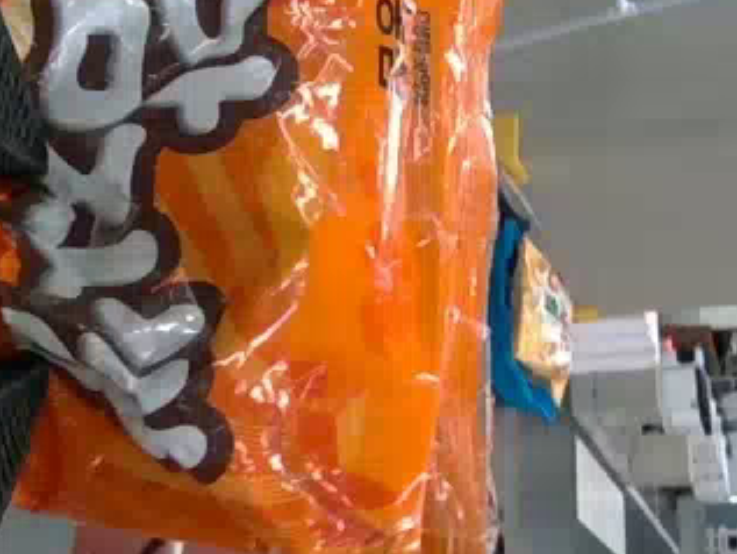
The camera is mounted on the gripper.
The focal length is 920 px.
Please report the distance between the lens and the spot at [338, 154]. 0.161 m
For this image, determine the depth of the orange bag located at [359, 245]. 0.161 m
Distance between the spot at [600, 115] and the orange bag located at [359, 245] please 1.475 m
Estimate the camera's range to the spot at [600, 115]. 1.556 m
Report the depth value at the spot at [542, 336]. 1.376 m
